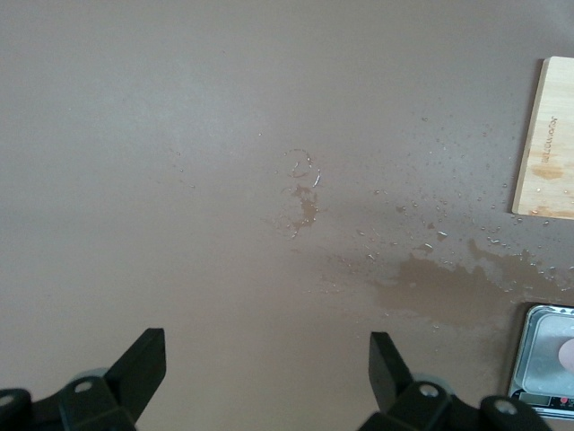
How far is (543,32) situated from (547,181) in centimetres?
22.5

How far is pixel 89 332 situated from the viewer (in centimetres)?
60.2

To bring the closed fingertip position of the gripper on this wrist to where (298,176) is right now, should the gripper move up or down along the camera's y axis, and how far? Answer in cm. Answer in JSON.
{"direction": "up", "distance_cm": 13.1}

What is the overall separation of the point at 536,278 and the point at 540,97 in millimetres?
295

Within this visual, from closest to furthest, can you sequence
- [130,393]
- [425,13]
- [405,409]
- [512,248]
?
1. [405,409]
2. [130,393]
3. [425,13]
4. [512,248]

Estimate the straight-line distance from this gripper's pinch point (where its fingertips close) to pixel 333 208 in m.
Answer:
0.418

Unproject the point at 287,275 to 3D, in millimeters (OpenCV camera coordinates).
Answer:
(-4, 94, 585)

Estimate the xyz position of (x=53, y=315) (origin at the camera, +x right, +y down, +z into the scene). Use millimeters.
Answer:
(-410, 167, 597)

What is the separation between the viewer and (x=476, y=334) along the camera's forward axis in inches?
23.69

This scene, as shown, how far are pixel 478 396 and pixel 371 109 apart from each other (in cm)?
54.0

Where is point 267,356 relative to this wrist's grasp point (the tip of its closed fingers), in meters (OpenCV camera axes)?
(-0.028, 0.177, 0.445)

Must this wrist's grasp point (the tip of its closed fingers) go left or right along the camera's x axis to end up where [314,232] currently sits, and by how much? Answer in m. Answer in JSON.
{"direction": "right", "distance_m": 0.051}

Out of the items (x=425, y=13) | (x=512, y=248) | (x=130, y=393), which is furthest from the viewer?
(x=512, y=248)

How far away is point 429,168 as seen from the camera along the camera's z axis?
555 mm

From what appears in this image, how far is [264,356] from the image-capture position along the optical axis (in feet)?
1.997

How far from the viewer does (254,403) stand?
2.047 feet

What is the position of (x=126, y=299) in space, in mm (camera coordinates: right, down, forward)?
(-281, 137, 592)

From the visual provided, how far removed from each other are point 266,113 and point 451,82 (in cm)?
29.0

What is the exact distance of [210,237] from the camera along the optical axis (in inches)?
22.62

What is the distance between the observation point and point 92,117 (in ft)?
1.780

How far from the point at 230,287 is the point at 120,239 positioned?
20.0 cm

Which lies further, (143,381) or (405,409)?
(143,381)

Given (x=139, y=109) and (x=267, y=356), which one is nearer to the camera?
(x=139, y=109)

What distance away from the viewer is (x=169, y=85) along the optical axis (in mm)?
535

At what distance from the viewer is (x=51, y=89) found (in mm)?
536

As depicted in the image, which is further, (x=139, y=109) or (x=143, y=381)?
(x=139, y=109)

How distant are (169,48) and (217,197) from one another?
23.6 centimetres
